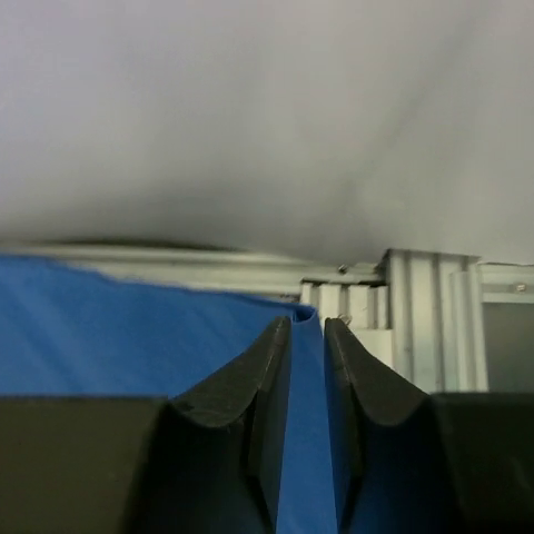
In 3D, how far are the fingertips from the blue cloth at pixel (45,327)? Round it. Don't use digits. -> thirty-seven centimetres
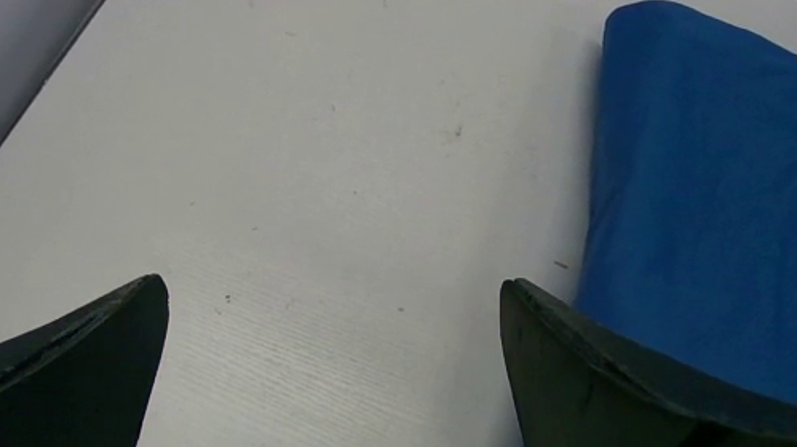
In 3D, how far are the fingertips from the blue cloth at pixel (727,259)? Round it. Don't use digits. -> thirty-three centimetres
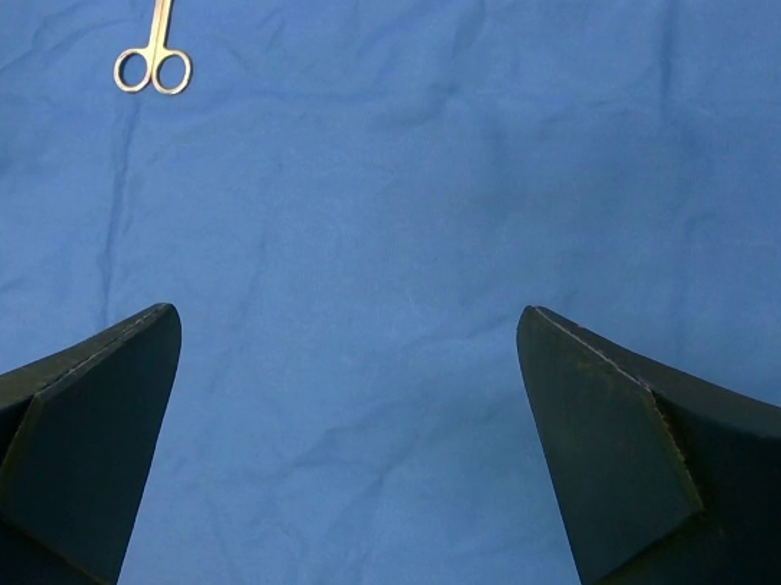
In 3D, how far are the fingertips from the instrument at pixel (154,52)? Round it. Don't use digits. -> twenty-seven centimetres
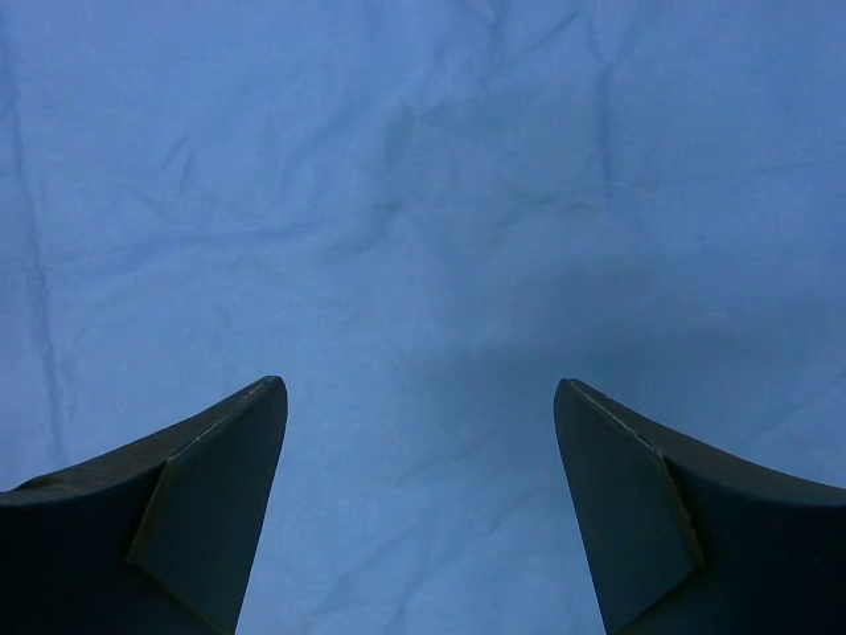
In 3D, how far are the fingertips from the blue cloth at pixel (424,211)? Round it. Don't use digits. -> thirteen centimetres
